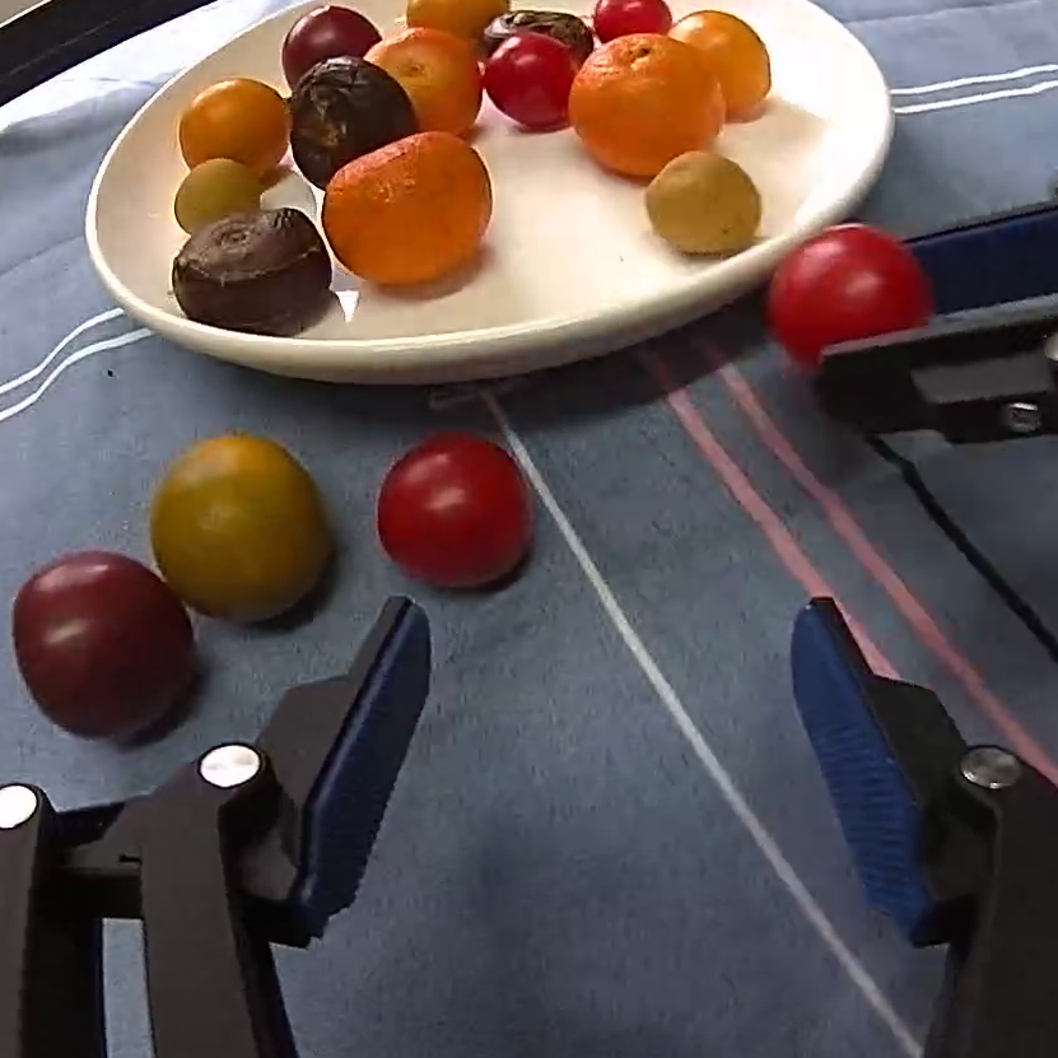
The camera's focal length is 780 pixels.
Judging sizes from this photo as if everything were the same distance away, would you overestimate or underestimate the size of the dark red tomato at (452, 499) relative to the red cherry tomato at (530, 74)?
Overestimate.
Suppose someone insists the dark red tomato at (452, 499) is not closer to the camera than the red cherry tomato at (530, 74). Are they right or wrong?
Wrong.
